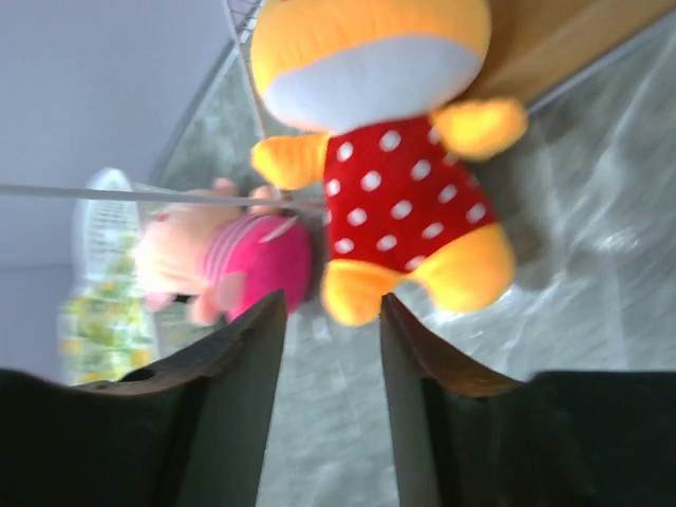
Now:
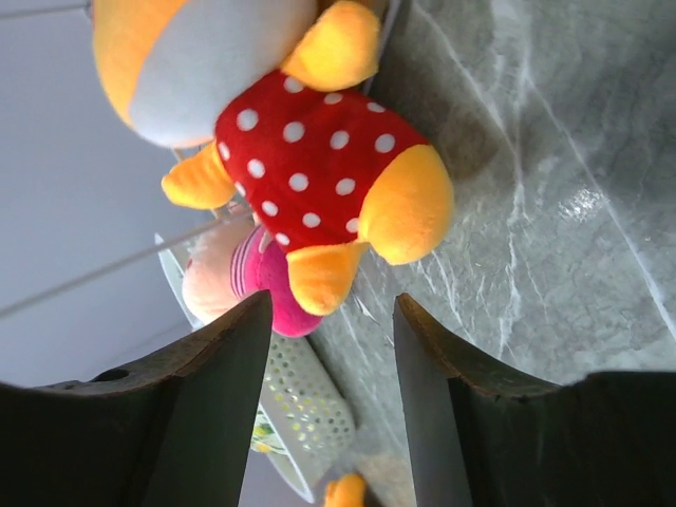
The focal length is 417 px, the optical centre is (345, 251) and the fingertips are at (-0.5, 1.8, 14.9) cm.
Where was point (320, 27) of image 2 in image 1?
[487, 109]
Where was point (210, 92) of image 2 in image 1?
[378, 104]
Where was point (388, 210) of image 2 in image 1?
[463, 264]
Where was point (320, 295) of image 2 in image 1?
[362, 307]
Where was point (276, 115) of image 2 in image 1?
[413, 150]
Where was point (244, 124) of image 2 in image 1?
[386, 143]
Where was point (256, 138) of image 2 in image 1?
[388, 158]
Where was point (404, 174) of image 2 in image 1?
[486, 242]
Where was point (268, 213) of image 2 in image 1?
[352, 221]
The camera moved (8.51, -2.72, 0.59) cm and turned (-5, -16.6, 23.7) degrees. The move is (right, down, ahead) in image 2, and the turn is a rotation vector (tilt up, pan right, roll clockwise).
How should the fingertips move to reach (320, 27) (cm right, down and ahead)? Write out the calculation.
Same point in image 1: (487, 109)
Lens distortion: small
Corrected for the turn = (487, 109) rotated by (5, 16.6, -23.7) degrees = (551, -36)
Shift in x = 551 - 320 = 231 px
Pixels from centre = 551 - 345 = 206 px
Depth = (focal length × move right - pixels from centre × move ahead) / shift = (417 × 8.51 - 206 × 0.59) / 231 = (3548.67 - 121.54) / 231 = 3427.13 / 231 = 14.8 cm
Right of the camera = (x - centre x) × depth / focal length = (320 - 345) × 14.8 / 417 = -0.9 cm
Down from the camera = (y - centre y) × depth / focal length = (27 - 251) × 14.8 / 417 = -8.0 cm
Offset = (right, down, depth) - fingertips = (-0.9, -8.0, 14.8) - (-0.5, 1.8, 14.9) = (-0.4, -9.8, -0.1) cm
Between the fingers? no
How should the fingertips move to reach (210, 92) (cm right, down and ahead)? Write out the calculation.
Same point in image 1: (378, 104)
Lens distortion: small
Corrected for the turn = (378, 104) rotated by (5, 16.6, -23.7) degrees = (429, 28)
Shift in x = 429 - 210 = 219 px
Pixels from centre = 429 - 345 = 84 px
Depth = (focal length × move right - pixels from centre × move ahead) / shift = (417 × 8.51 - 84 × 0.59) / 219 = (3548.67 - 49.56) / 219 = 3499.11 / 219 = 16.0 cm
Right of the camera = (x - centre x) × depth / focal length = (210 - 345) × 16.0 / 417 = -5.2 cm
Down from the camera = (y - centre y) × depth / focal length = (92 - 251) × 16.0 / 417 = -6.1 cm
Offset = (right, down, depth) - fingertips = (-5.2, -6.1, 16.0) - (-0.5, 1.8, 14.9) = (-4.7, -7.9, 1.1) cm
Between the fingers? no
